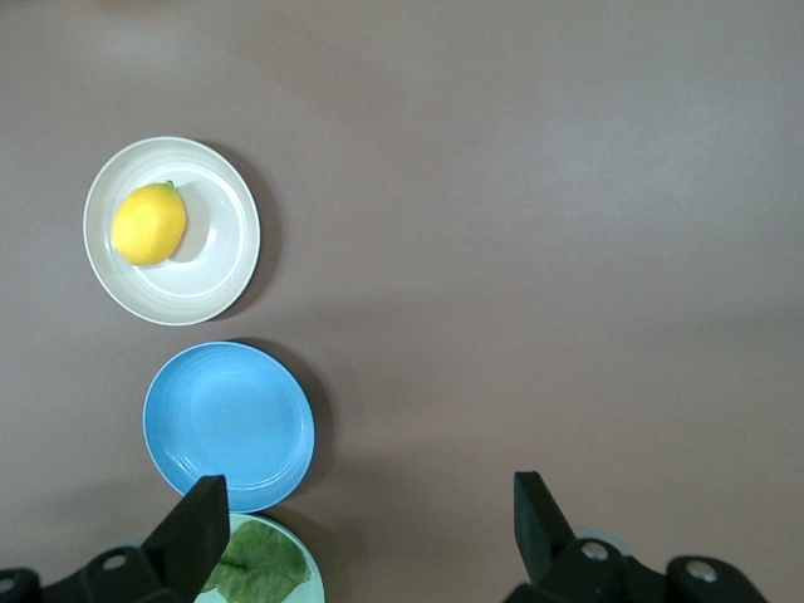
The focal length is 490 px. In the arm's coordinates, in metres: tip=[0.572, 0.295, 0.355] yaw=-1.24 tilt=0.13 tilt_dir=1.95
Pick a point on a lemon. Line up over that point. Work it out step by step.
Lemon: at (148, 222)
Going straight down, the gripper lands at: (436, 318)
Offset right in the picture ≈ -0.276 m
Offset up in the picture ≈ 0.102 m
Picture right, in the arm's axes = (cos(yaw), sin(yaw)) = (cos(-1.24), sin(-1.24)) = (0.325, -0.946)
Picture up, in the arm's axes = (-sin(yaw), cos(yaw)) = (0.946, 0.325)
Move = offset right * picture right + offset up * picture up = -0.276 * (0.325, -0.946) + 0.102 * (0.946, 0.325) = (0.007, 0.294) m
New position = tip + move = (0.572, 0.295) + (0.007, 0.294) = (0.579, 0.589) m
Distance to move = sqrt(0.007^2 + 0.294^2) = 0.294 m
Lined up to begin with (within 0.02 m)? 0.294 >= 0.02, so no
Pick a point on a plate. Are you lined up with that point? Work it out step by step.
Plate: at (199, 282)
Going straight down, the gripper lands at: (436, 318)
Offset right in the picture ≈ -0.258 m
Offset up in the picture ≈ 0.040 m
Picture right, in the arm's axes = (cos(yaw), sin(yaw)) = (cos(-1.24), sin(-1.24)) = (0.325, -0.946)
Picture up, in the arm's axes = (-sin(yaw), cos(yaw)) = (0.946, 0.325)
Move = offset right * picture right + offset up * picture up = -0.258 * (0.325, -0.946) + 0.040 * (0.946, 0.325) = (-0.046, 0.257) m
New position = tip + move = (0.572, 0.295) + (-0.046, 0.257) = (0.526, 0.552) m
Distance to move = sqrt((-0.046)^2 + 0.257^2) = 0.261 m
Lined up (within 0.02 m)? 0.261 >= 0.02, so no
